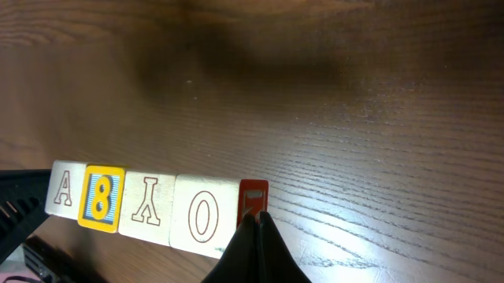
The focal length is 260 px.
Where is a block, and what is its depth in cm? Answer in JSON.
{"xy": [147, 195], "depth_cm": 11.4}
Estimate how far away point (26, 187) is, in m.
0.145
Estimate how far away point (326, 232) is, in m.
0.202
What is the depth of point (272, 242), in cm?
7.1
